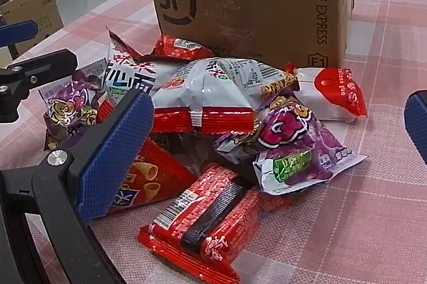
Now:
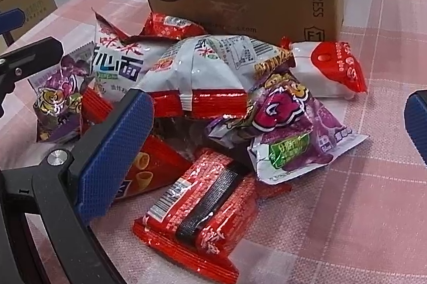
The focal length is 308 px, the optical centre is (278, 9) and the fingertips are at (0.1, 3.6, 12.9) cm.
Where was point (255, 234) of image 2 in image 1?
[255, 245]
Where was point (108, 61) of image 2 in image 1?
[121, 77]
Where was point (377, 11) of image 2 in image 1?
[379, 40]
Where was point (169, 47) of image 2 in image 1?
[181, 68]
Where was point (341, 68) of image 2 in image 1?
[342, 92]
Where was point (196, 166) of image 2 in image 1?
[202, 179]
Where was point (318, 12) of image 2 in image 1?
[322, 39]
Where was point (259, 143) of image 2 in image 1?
[264, 158]
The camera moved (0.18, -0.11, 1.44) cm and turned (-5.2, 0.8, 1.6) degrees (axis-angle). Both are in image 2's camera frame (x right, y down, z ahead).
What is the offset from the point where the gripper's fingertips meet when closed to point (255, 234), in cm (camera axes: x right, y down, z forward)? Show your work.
In image 1: (255, 245)
Lens distortion: too large to triangulate
Depth by eye ≈ 14.2 cm
Right of the camera ≈ -1.4 cm
Down from the camera ≈ 13.0 cm
From the fingertips = (right, down, depth) − fingertips = (-1.4, 13.0, 14.2) − (0.1, 3.6, 12.9) = (-1.5, 9.4, 1.3) cm
Would the fingertips close on that exact spot? no
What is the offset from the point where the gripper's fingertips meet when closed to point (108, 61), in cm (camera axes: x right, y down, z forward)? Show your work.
In image 1: (121, 77)
Lens distortion: too large to triangulate
Depth by eye ≈ 19.2 cm
Right of the camera ≈ -12.1 cm
Down from the camera ≈ 3.7 cm
From the fingertips = (right, down, depth) − fingertips = (-12.1, 3.7, 19.2) − (0.1, 3.6, 12.9) = (-12.2, 0.1, 6.3) cm
Would the fingertips close on that exact spot? no
